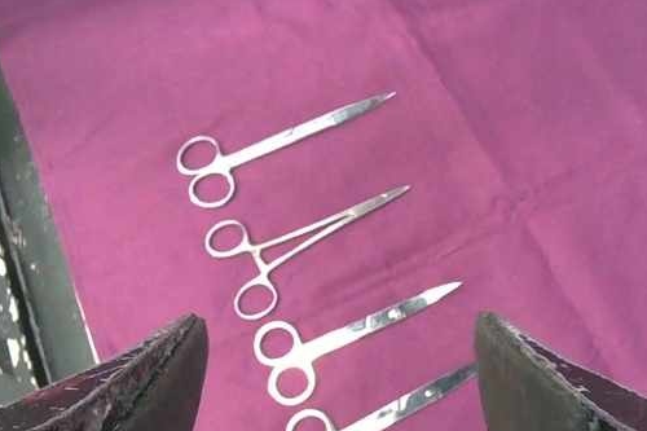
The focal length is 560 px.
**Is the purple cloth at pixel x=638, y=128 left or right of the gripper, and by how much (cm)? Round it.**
20cm to the right

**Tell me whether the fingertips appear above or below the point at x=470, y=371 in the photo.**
above

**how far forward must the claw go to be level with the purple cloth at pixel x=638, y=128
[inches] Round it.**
9in

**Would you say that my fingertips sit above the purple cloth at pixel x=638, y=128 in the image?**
no

